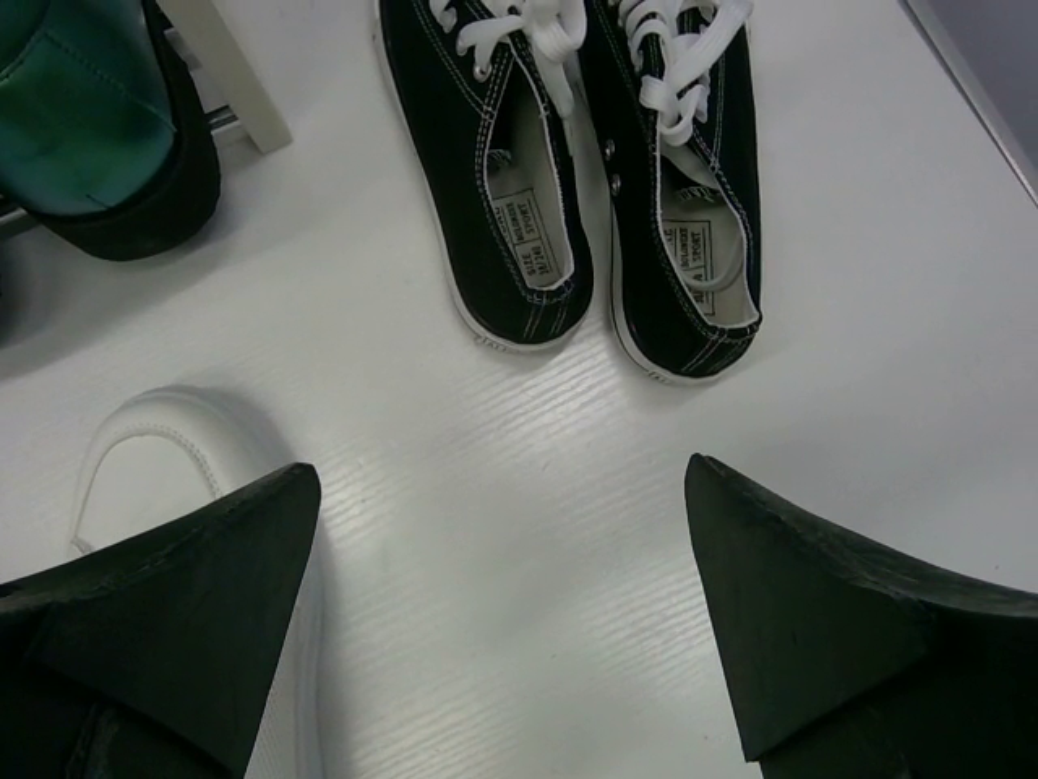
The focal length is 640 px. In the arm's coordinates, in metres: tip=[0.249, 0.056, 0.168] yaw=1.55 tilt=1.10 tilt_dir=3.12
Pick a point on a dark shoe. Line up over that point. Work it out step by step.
Dark shoe: pixel (88, 153)
Where the gripper would land: (513, 508)
Offset right in the image ~ -0.143 m
Offset up in the image ~ 0.116 m
Image right, in the arm's axes = (cos(yaw), sin(yaw)) = (cos(1.55), sin(1.55)) = (0.021, 1.000)
Image up, in the arm's axes = (-sin(yaw), cos(yaw)) = (-1.000, 0.021)
Move = offset right * image right + offset up * image up = -0.143 * (0.021, 1.000) + 0.116 * (-1.000, 0.021) = (-0.119, -0.141) m
New position = tip + move = (0.249, 0.056) + (-0.119, -0.141) = (0.130, -0.085) m
Distance to move = sqrt((-0.119)**2 + (-0.141)**2) = 0.185 m
Lined up to begin with (within 0.02 m)? 0.185 >= 0.02, so no
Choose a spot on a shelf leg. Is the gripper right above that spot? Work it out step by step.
Shelf leg: pixel (226, 80)
Where the gripper would land: (513, 508)
Offset right in the image ~ -0.116 m
Offset up in the image ~ 0.171 m
Image right, in the arm's axes = (cos(yaw), sin(yaw)) = (cos(1.55), sin(1.55)) = (0.021, 1.000)
Image up, in the arm's axes = (-sin(yaw), cos(yaw)) = (-1.000, 0.021)
Move = offset right * image right + offset up * image up = -0.116 * (0.021, 1.000) + 0.171 * (-1.000, 0.021) = (-0.173, -0.112) m
New position = tip + move = (0.249, 0.056) + (-0.173, -0.112) = (0.076, -0.056) m
Distance to move = sqrt((-0.173)**2 + (-0.112)**2) = 0.206 m
Lined up (within 0.02 m)? 0.206 >= 0.02, so no
